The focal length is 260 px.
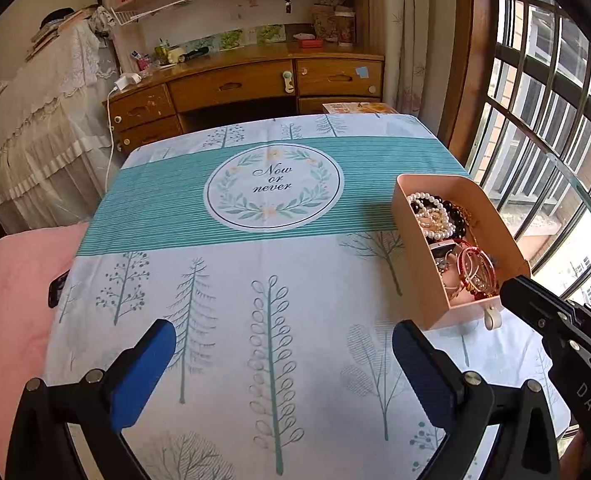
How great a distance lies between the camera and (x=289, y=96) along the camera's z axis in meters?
0.894

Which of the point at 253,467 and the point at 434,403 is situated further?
the point at 253,467

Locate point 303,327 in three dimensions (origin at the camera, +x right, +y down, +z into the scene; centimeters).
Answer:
(0.8, 8.0, 22.7)

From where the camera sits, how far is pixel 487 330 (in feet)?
0.662

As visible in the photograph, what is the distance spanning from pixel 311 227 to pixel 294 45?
3.480ft

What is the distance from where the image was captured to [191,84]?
80.8cm

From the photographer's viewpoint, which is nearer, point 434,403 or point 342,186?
point 434,403

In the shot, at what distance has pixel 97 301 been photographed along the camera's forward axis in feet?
0.821

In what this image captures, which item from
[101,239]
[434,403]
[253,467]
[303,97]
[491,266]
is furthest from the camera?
[303,97]

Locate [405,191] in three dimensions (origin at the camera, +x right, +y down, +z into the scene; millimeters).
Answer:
(142, -63, 306)

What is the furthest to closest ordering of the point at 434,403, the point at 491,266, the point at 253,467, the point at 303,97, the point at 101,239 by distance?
the point at 303,97 > the point at 101,239 > the point at 491,266 > the point at 253,467 > the point at 434,403

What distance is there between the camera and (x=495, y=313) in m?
0.183

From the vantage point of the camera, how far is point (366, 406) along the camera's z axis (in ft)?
0.577

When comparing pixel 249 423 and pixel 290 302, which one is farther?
pixel 290 302

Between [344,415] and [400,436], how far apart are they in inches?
2.17

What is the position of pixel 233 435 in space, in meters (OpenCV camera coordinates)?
(-0.050, 0.163, 0.164)

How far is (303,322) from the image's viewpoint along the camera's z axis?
0.230 m

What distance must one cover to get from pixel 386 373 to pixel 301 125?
454 mm

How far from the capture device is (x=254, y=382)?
0.195m

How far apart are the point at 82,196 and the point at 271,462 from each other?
58.76 inches

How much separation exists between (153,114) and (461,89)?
1.155 m

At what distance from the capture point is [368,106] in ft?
2.523

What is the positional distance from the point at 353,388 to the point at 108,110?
1.217m
